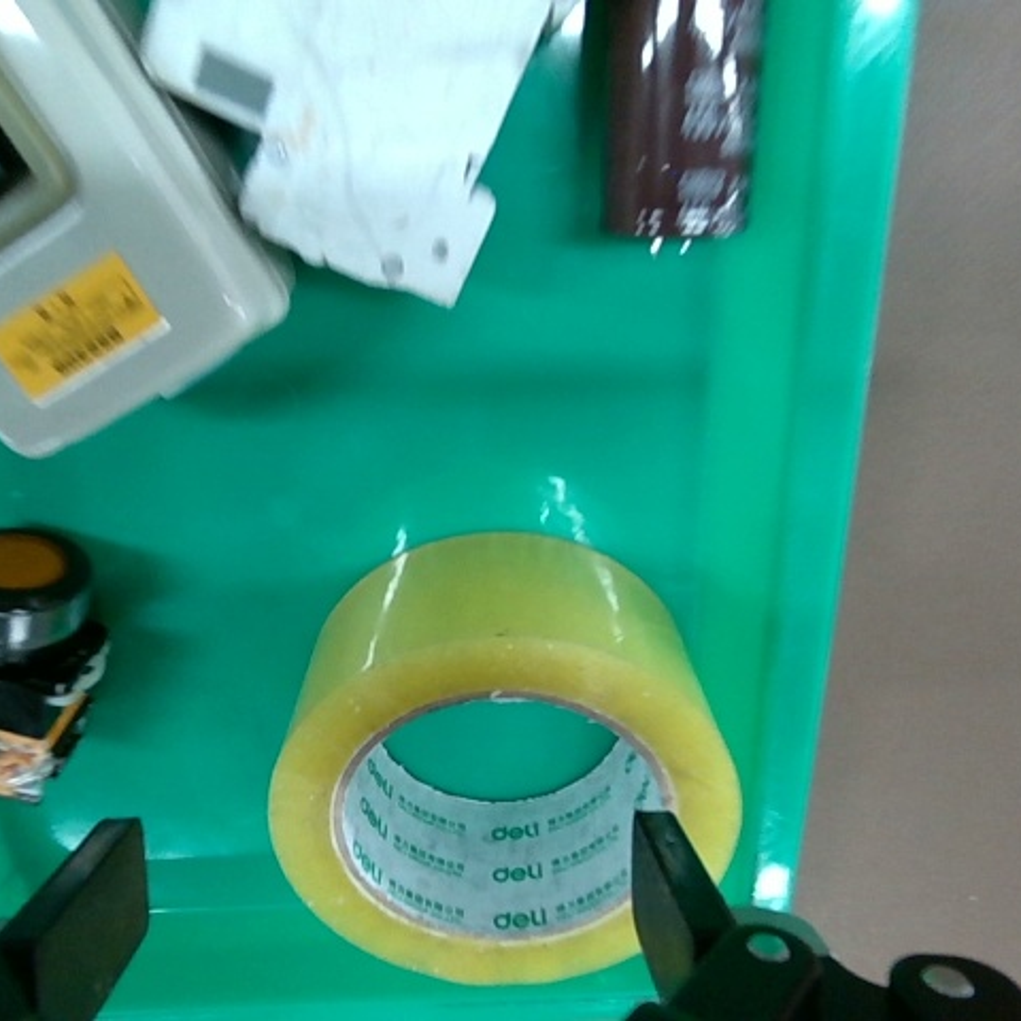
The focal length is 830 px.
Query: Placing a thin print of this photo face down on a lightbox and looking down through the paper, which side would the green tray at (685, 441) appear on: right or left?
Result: left
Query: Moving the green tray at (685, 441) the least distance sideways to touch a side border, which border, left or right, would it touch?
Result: right
